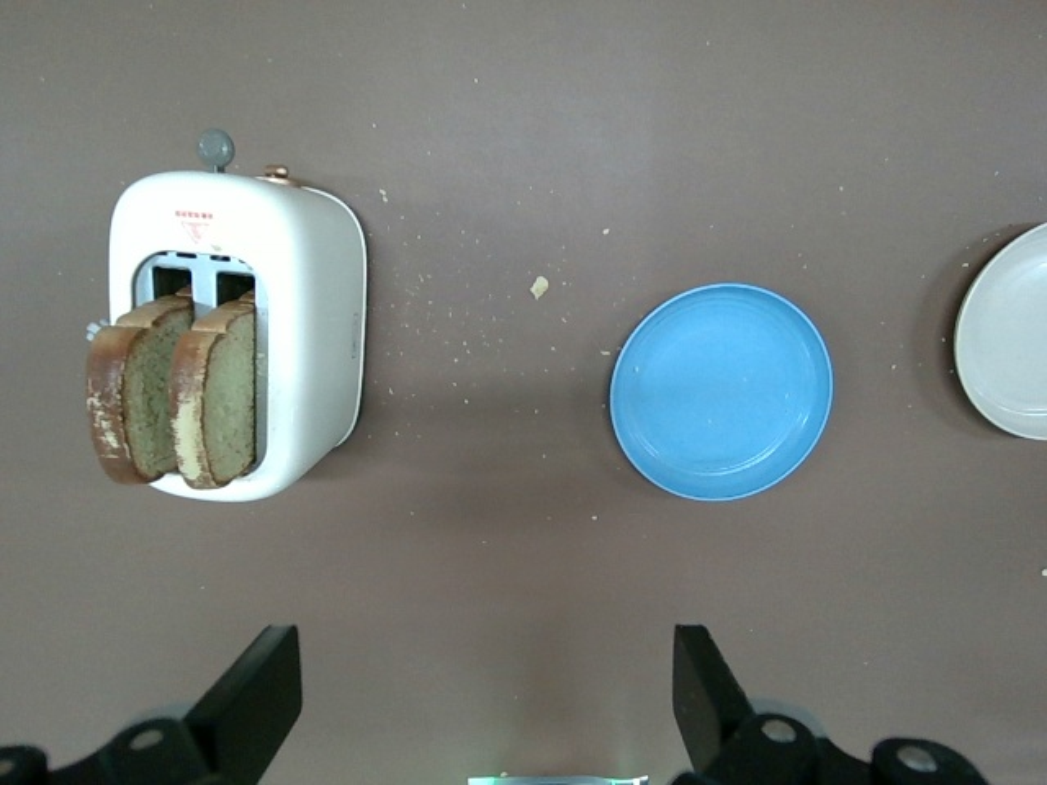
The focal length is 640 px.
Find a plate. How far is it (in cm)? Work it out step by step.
Pixel: (722, 383)
Opposite edges: (611, 391), (831, 391)
Apparent span = 831 - 611 = 220 px
Actual span ~ 19.8 cm
Depth = focal length * actual span / apparent span = 640 * 19.8 / 220 = 57.6 cm
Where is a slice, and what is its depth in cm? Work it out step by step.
Pixel: (213, 368)
Opposite edges: (212, 311), (212, 488)
Apparent span = 488 - 311 = 177 px
Actual span ~ 10.5 cm
Depth = focal length * actual span / apparent span = 640 * 10.5 / 177 = 38.0 cm
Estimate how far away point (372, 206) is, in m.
0.55
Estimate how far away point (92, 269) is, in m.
0.56
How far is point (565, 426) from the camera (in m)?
0.59
